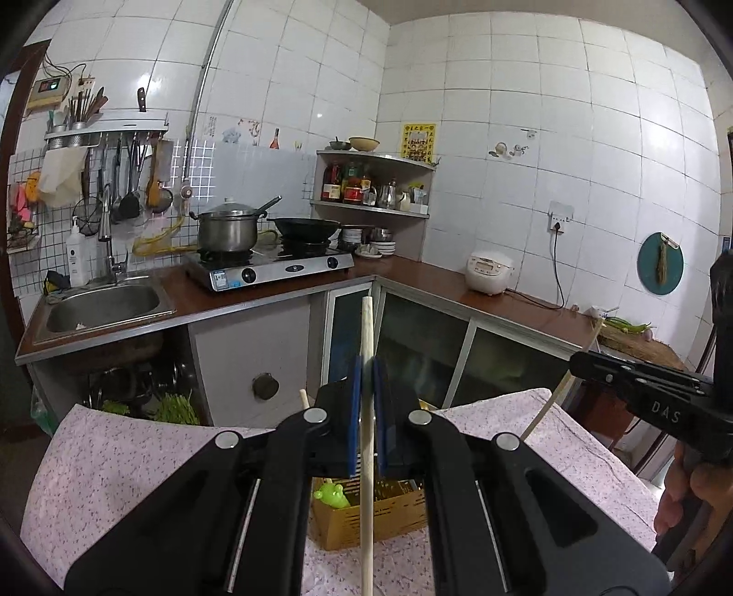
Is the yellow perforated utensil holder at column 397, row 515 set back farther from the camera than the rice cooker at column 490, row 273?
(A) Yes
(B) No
(B) No

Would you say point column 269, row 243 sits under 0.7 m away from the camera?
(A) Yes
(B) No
(B) No

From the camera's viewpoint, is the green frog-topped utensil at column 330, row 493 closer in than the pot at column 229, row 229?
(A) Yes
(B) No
(A) Yes

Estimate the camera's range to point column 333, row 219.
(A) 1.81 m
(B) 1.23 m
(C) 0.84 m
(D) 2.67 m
(A) 1.81 m

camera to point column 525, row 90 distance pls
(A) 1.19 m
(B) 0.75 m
(A) 1.19 m

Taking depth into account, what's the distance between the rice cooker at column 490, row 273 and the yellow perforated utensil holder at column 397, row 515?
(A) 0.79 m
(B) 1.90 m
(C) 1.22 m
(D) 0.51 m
(C) 1.22 m

